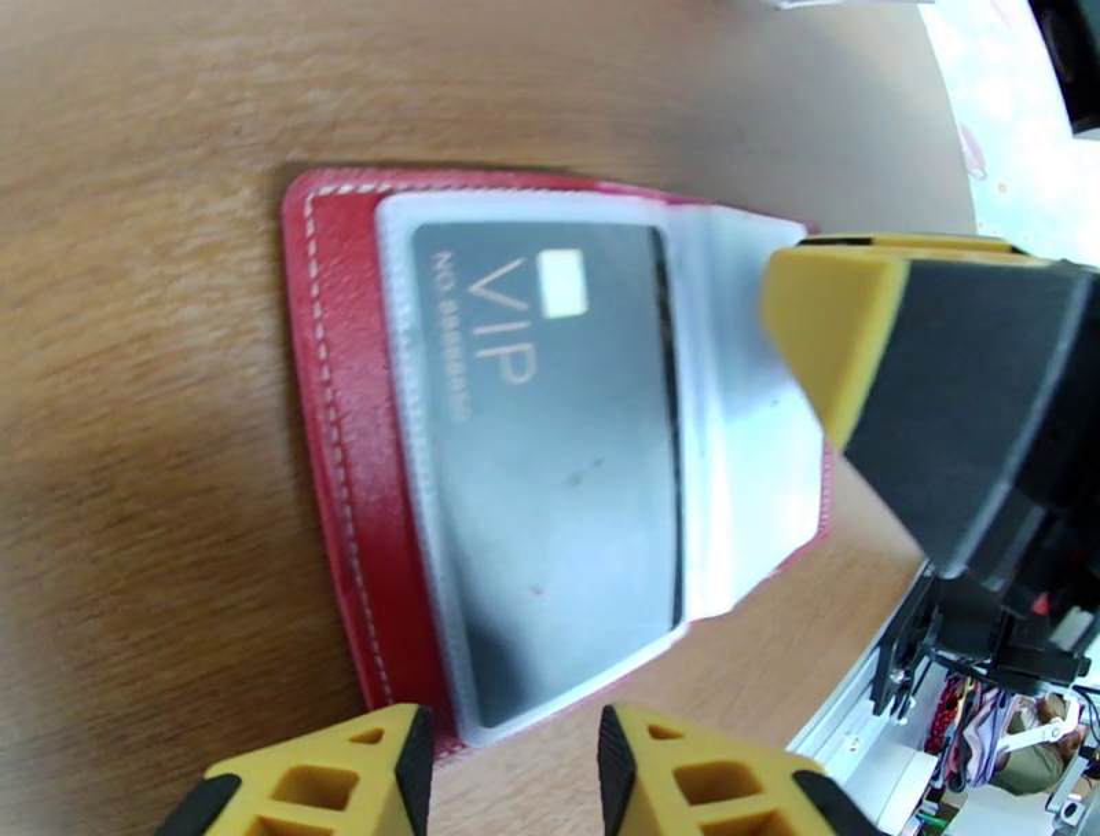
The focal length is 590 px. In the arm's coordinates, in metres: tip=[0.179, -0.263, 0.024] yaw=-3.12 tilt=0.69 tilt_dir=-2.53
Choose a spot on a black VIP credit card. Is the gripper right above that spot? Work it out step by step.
Black VIP credit card: pixel (563, 454)
Spot straight below the gripper: (498, 686)
Offset right in the image ~ 0.014 m
Offset up in the image ~ 0.043 m
Image right, in the arm's axes = (cos(yaw), sin(yaw)) = (cos(-3.12), sin(-3.12)) = (-1.000, -0.022)
Image up, in the arm's axes = (-sin(yaw), cos(yaw)) = (0.022, -1.000)
Move = offset right * image right + offset up * image up = 0.014 * (-1.000, -0.022) + 0.043 * (0.022, -1.000) = (-0.013, -0.043) m
New position = tip + move = (0.179, -0.263) + (-0.013, -0.043) = (0.166, -0.306) m
Length of the move = sqrt((-0.013)**2 + (-0.043)**2) = 0.045 m
Lined up (within 0.02 m)? 0.045 >= 0.02, so no
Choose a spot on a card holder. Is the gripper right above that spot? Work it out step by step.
Card holder: pixel (336, 454)
Spot straight below the gripper: (498, 686)
Offset right in the image ~ -0.026 m
Offset up in the image ~ 0.046 m
Image right, in the arm's axes = (cos(yaw), sin(yaw)) = (cos(-3.12), sin(-3.12)) = (-1.000, -0.022)
Image up, in the arm's axes = (-sin(yaw), cos(yaw)) = (0.022, -1.000)
Move = offset right * image right + offset up * image up = -0.026 * (-1.000, -0.022) + 0.046 * (0.022, -1.000) = (0.027, -0.045) m
New position = tip + move = (0.179, -0.263) + (0.027, -0.045) = (0.206, -0.308) m
Length of the move = sqrt(0.027**2 + (-0.045)**2) = 0.052 m
Lined up (within 0.02 m)? 0.052 >= 0.02, so no
